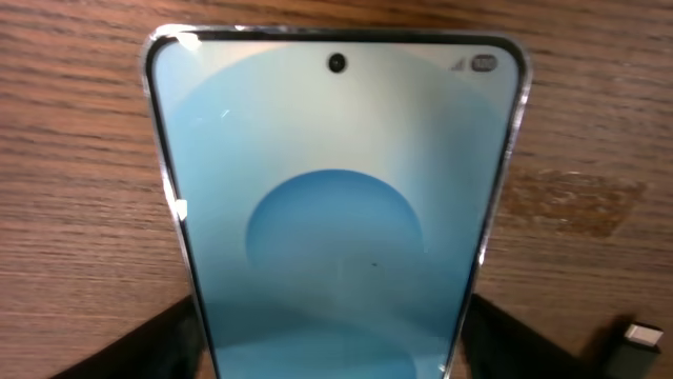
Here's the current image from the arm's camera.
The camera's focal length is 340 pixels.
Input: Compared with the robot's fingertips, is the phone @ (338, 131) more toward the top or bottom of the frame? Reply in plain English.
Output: The phone @ (338, 131) is nearer the top of the frame than the robot's fingertips.
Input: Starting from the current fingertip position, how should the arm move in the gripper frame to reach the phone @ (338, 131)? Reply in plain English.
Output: The fingertips need to go 0.0 inches to the right, 2.1 inches up and 0.2 inches back.
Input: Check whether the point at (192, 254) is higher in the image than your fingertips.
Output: Yes.
